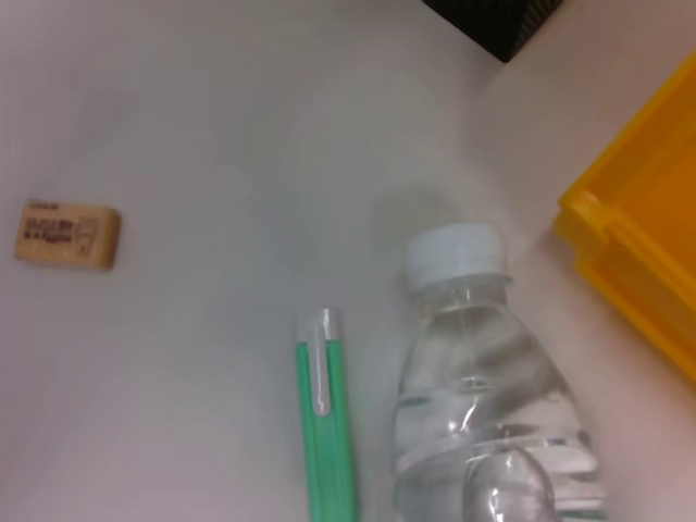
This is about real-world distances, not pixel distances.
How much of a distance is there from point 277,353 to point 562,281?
0.105 m

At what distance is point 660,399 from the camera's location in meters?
0.225

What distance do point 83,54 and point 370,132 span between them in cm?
12.0

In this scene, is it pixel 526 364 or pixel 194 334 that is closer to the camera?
pixel 526 364

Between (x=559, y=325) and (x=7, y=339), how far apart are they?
197 mm

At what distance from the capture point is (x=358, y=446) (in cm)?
22.6

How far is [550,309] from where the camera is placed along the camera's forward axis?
0.766ft

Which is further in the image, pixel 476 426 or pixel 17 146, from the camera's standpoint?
pixel 17 146

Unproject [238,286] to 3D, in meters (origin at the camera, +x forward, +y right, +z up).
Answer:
(0.241, -0.043, -0.009)

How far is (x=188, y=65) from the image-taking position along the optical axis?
26.2 cm

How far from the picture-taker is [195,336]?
23.7cm

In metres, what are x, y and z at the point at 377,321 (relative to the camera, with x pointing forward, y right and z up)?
(0.235, 0.008, -0.021)

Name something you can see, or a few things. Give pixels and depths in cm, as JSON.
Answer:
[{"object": "bottle", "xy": [489, 404], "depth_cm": 20.0}, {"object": "eraser", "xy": [69, 235], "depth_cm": 23.6}, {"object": "art knife", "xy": [327, 425], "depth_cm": 21.8}]

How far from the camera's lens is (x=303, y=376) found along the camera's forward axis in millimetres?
223

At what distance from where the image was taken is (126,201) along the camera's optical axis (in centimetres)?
25.0

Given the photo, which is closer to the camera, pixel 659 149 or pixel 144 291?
pixel 659 149

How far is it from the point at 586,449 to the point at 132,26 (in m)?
0.230

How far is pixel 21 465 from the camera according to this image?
22.9 cm
